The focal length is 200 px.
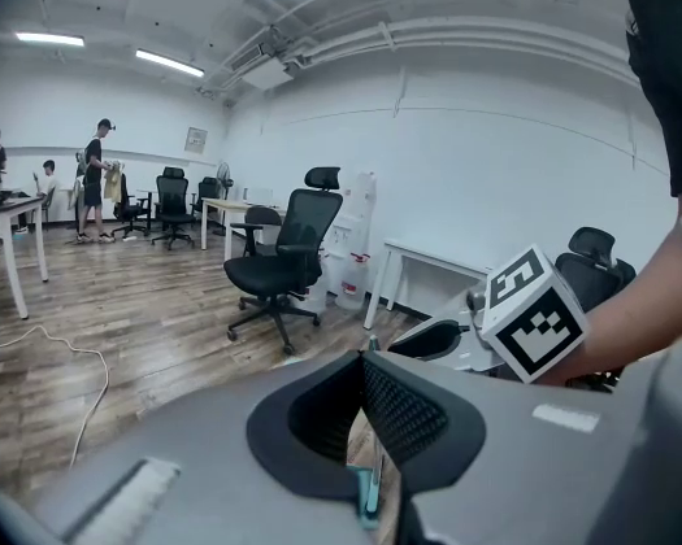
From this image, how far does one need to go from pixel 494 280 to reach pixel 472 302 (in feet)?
0.101

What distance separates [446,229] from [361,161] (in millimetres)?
1181

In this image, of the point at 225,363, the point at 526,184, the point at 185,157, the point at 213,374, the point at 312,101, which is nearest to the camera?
the point at 213,374

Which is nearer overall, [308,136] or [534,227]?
[534,227]

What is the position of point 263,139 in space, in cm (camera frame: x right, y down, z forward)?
(-141.2, -232.0, 292.6)

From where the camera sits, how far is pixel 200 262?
2150mm

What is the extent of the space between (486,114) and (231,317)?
2.804m

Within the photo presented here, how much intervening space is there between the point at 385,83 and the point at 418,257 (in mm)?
2118

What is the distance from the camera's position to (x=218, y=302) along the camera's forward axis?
1513 mm

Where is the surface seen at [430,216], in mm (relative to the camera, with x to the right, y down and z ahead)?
(845, -533, 1692)

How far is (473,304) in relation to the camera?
16.6cm

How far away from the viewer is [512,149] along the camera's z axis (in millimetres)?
1155

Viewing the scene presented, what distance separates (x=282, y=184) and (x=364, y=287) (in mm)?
2023

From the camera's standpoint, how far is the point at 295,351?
3.994 ft

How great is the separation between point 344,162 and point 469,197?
56.19 inches

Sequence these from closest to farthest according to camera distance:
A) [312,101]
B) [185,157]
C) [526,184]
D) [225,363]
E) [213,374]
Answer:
1. [213,374]
2. [225,363]
3. [526,184]
4. [312,101]
5. [185,157]

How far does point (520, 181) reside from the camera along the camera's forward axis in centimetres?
118.0

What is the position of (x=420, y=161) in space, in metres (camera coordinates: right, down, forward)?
(0.761, -1.082, 1.644)

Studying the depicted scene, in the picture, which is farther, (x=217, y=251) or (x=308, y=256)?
(x=217, y=251)

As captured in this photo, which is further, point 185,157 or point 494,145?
point 185,157

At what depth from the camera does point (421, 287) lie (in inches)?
72.02

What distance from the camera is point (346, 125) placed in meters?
2.015

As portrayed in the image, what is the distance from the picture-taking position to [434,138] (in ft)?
4.990
